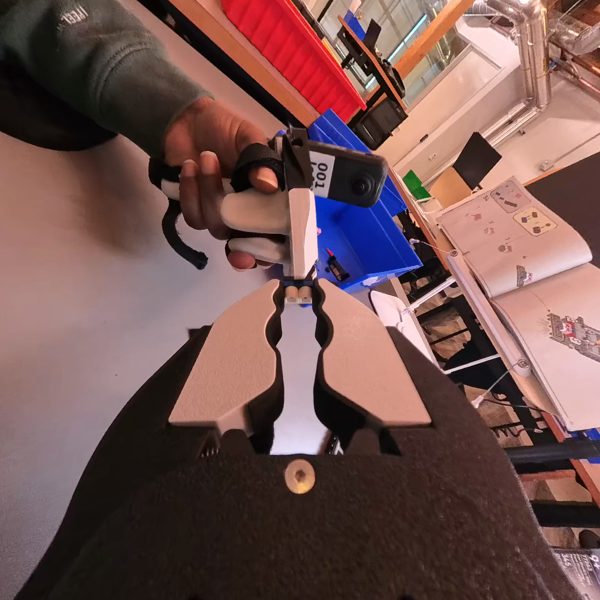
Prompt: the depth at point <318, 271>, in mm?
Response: 408

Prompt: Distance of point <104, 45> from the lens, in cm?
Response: 18.1

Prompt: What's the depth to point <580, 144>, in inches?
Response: 133.6

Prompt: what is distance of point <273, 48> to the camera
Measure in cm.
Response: 59.8

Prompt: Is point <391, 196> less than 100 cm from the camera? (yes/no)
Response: yes

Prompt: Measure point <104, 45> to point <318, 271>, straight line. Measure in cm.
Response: 31.5

